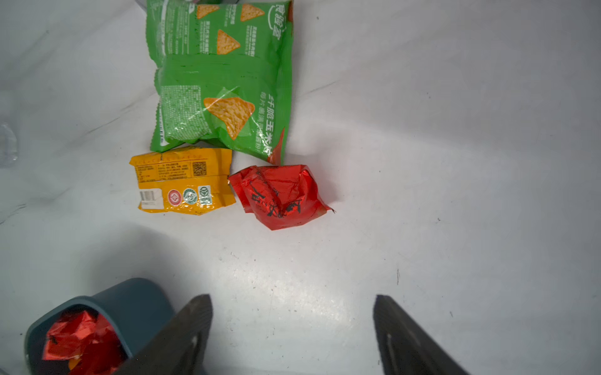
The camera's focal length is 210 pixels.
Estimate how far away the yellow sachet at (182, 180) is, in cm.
19.4
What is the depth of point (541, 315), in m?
0.163
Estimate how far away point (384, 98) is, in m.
0.179
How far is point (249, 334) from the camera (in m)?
0.233
